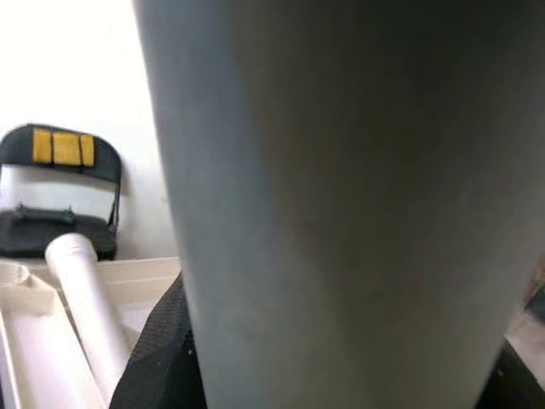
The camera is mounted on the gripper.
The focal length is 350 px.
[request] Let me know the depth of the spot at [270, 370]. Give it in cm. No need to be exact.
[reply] around 6 cm
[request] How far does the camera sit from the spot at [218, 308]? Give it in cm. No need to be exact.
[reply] around 6 cm
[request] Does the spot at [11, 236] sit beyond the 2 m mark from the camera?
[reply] nope
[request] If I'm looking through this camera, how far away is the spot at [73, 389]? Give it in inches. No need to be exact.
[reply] around 11 in
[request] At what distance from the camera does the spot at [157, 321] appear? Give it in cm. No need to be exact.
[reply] around 7 cm
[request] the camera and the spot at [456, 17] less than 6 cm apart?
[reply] yep
